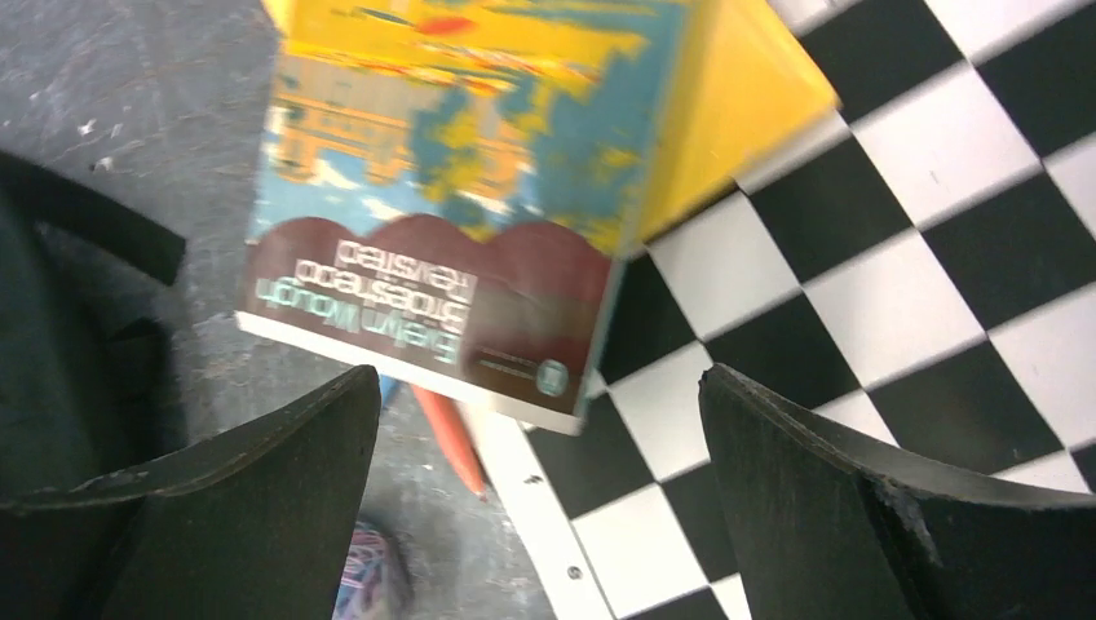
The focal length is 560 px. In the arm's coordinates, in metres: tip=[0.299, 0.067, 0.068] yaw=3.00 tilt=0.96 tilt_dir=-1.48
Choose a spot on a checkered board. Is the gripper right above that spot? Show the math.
Checkered board: at (880, 278)
Going straight down, the gripper lands at: (563, 369)
Gap right in the image ≈ 0.094 m
Gap up in the image ≈ 0.028 m
Image right, in the arm's axes = (cos(yaw), sin(yaw)) = (cos(3.00), sin(3.00)) = (-0.990, 0.141)
Image up, in the arm's axes = (-sin(yaw), cos(yaw)) = (-0.141, -0.990)
Move = gap right × image right + gap up × image up = 0.094 × (-0.990, 0.141) + 0.028 × (-0.141, -0.990) = (-0.097, -0.014) m
Target = tip + move = (0.299, 0.067) + (-0.097, -0.014) = (0.202, 0.053) m
Distance to move = √((-0.097)² + (-0.014)²) = 0.098 m
Lined up (within 0.02 m)? 0.098 ≥ 0.02, so no
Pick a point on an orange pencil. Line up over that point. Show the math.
Orange pencil: at (450, 429)
Going straight down, the gripper lands at: (563, 369)
Gap right in the image ≈ -0.054 m
Gap up in the image ≈ -0.026 m
Image right, in the arm's axes = (cos(yaw), sin(yaw)) = (cos(3.00), sin(3.00)) = (-0.990, 0.141)
Image up, in the arm's axes = (-sin(yaw), cos(yaw)) = (-0.141, -0.990)
Move = gap right × image right + gap up × image up = -0.054 × (-0.990, 0.141) + (-0.026) × (-0.141, -0.990) = (0.057, 0.018) m
Target = tip + move = (0.299, 0.067) + (0.057, 0.018) = (0.356, 0.085) m
Distance to move = √(0.057² + 0.018²) = 0.060 m
Already lined up (within 0.02 m)? 0.060 ≥ 0.02, so no
